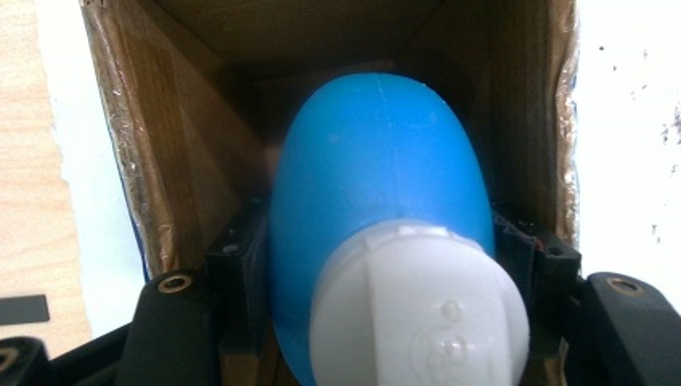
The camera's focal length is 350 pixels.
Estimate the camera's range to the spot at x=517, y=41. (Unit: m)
0.088
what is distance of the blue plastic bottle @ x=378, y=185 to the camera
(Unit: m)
0.073
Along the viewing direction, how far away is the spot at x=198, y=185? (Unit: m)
0.095
